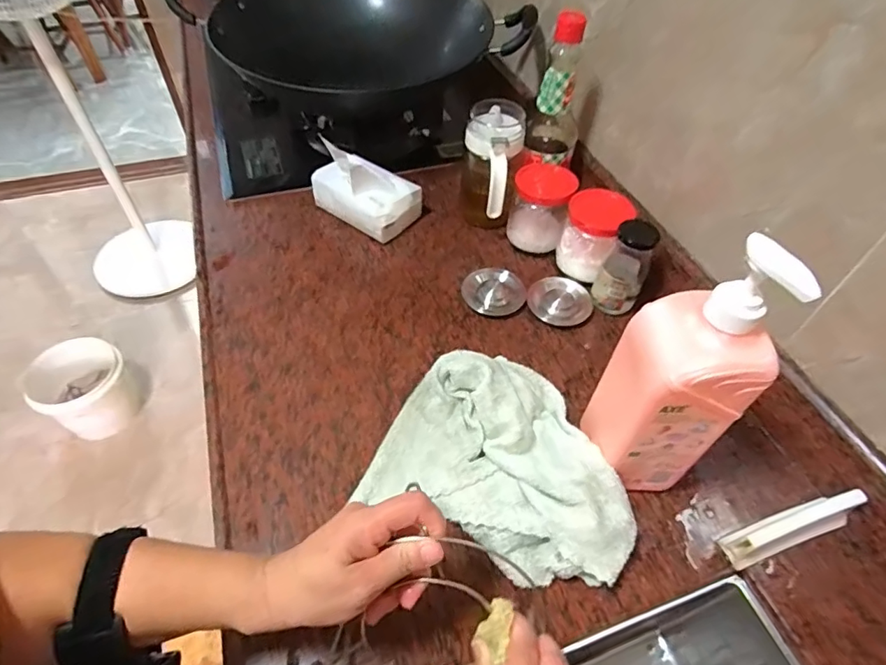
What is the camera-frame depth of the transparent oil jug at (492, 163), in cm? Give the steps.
Edges: (499, 98), (481, 227)
Real size across the line of sight ≈ 19.0 cm
Size in the image = √((499 − 481)² + (227 − 98)²) = 130 px
Focal length ≈ 500 px
Distance from the camera = focal length × real size ÷ size in the image = 500 × 19.0 ÷ 130 = 73.1 cm
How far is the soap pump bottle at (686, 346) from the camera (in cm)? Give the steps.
Edges: (797, 257), (603, 455)
Real size across the line of sight ≈ 23.4 cm
Size in the image = √((797 − 603)² + (455 − 257)²) = 277 px
Distance from the camera = focal length × real size ÷ size in the image = 500 × 23.4 ÷ 277 = 42.2 cm
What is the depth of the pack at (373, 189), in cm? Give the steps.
Edges: (314, 171), (415, 221)
Real size across the line of sight ≈ 16.6 cm
Size in the image = √((415 − 314)² + (221 − 171)²) = 113 px
Distance from the camera = focal length × real size ÷ size in the image = 500 × 16.6 ÷ 113 = 73.5 cm
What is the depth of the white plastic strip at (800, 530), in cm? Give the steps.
Edges: (726, 555), (867, 495)
Real size across the line of sight ≈ 14.4 cm
Size in the image = √((867 − 726)² + (555 − 495)²) = 153 px
Distance from the camera = focal length × real size ÷ size in the image = 500 × 14.4 ÷ 153 = 47.1 cm
